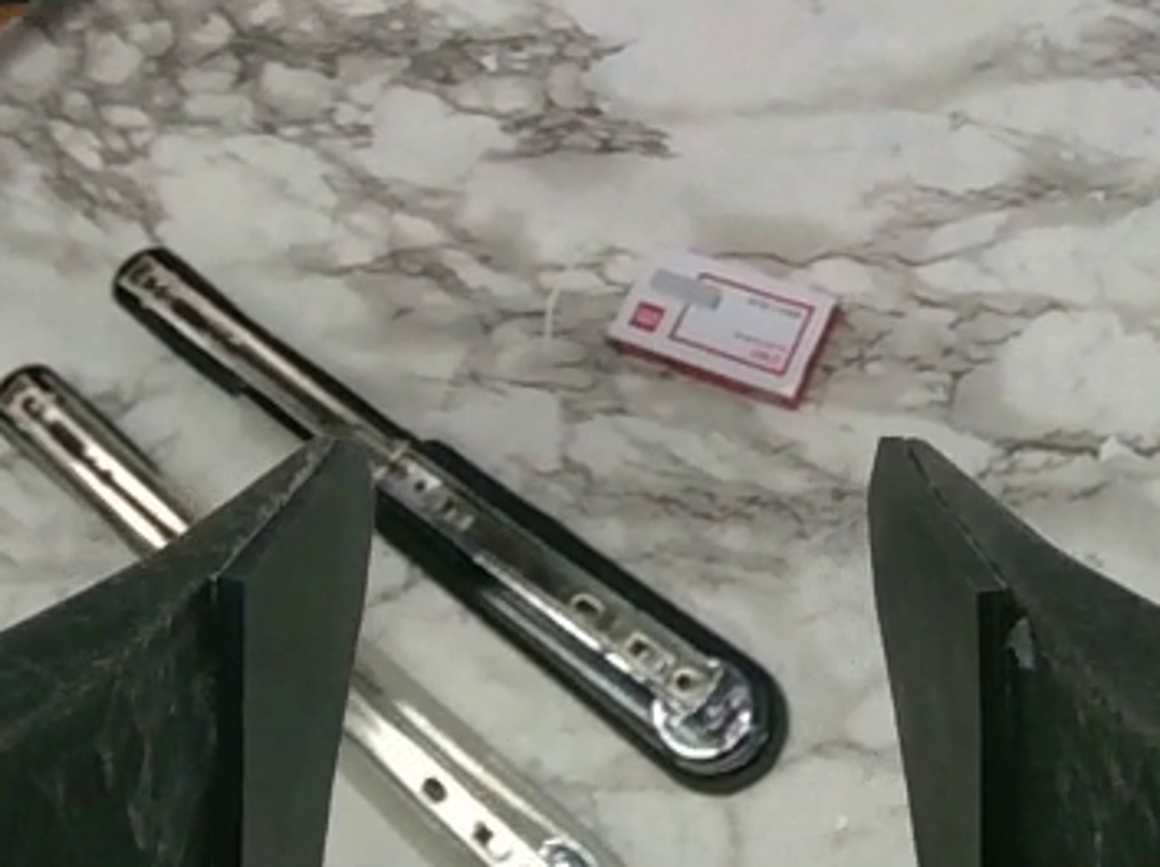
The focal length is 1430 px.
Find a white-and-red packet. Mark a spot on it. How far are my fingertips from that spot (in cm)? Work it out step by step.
Where the fingertips would meet: pixel (625, 469), depth ≈ 14.9 cm
White-and-red packet: pixel (721, 320), depth ≈ 47.7 cm
Forward = object depth - fingertip depth = 47.7 - 14.9 = 32.8 cm
Right of the fingertips ≈ 2.0 cm
Down from the fingertips ≈ -0.8 cm
Total distance = sqrt(forward^2 + right^2 + down^2) = sqrt(32.8^2 + 2.0^2 + (-0.8)^2) = 32.9 cm
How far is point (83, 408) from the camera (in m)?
0.497
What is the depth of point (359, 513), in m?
0.143
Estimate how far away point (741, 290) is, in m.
0.481
